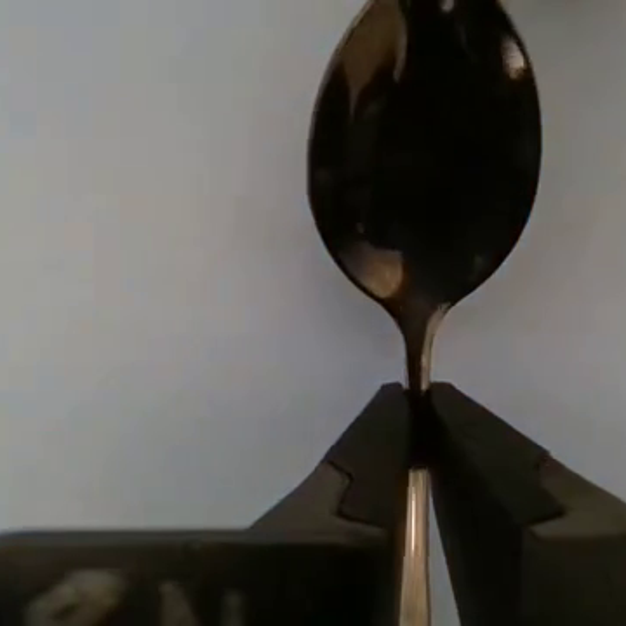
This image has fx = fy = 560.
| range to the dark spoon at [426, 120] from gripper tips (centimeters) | 5.3 |
